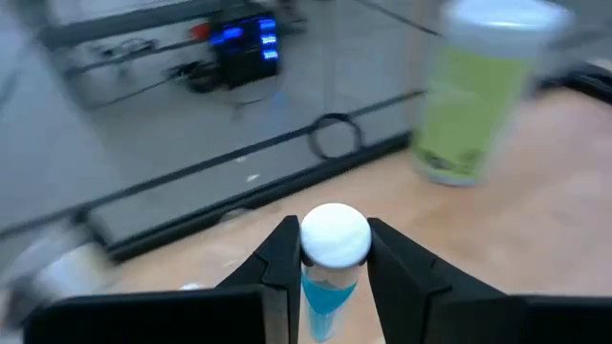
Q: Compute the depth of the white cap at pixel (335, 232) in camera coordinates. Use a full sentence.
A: The image puts the white cap at pixel (335, 232) at a depth of 94 millimetres.
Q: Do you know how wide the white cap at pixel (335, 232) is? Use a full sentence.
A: The span of the white cap at pixel (335, 232) from edge to edge is 21 millimetres.
